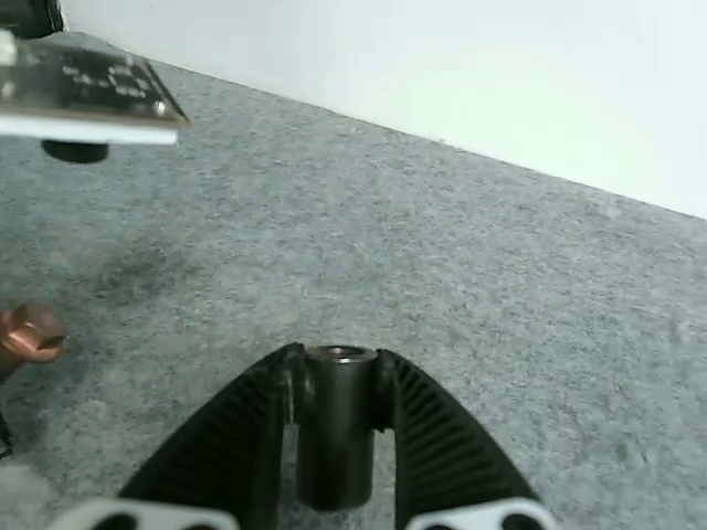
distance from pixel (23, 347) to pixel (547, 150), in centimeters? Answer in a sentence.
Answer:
A string stretched from pixel (23, 347) to pixel (547, 150) would measure 38.8 centimeters.
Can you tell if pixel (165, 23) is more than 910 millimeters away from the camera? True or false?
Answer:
False.
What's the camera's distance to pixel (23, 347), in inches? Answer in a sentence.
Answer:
Pixel (23, 347) is at a depth of 5.7 inches.
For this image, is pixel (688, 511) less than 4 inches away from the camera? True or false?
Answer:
False.
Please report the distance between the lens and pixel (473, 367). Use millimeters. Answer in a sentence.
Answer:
The distance between the lens and pixel (473, 367) is 252 millimeters.
